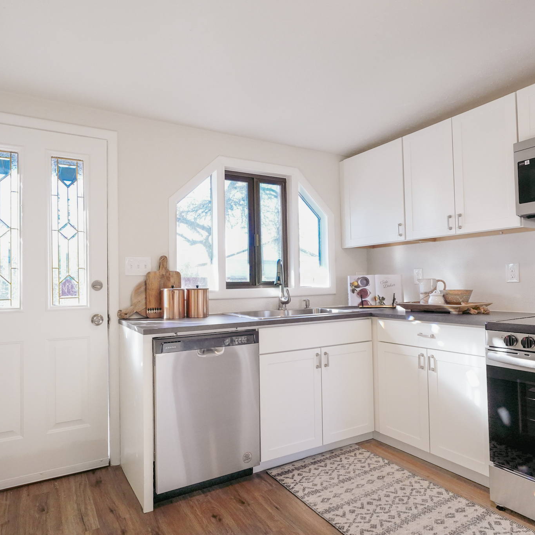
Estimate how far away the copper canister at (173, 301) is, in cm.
255.5
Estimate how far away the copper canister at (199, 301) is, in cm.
260.2
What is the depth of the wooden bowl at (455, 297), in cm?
265.2
